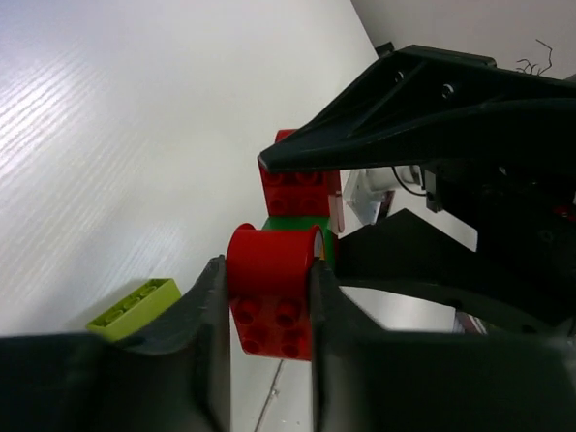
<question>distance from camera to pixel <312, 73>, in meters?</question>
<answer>approximately 0.547 meters</answer>
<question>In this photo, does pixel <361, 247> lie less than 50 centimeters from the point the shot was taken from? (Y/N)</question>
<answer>Y</answer>
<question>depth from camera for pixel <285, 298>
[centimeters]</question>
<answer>approximately 13.8 centimeters</answer>
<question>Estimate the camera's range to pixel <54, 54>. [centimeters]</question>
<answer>approximately 28.5 centimeters</answer>
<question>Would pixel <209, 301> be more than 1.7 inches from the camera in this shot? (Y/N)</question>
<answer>Y</answer>
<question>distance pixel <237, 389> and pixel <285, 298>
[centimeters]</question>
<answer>approximately 28.3 centimeters</answer>
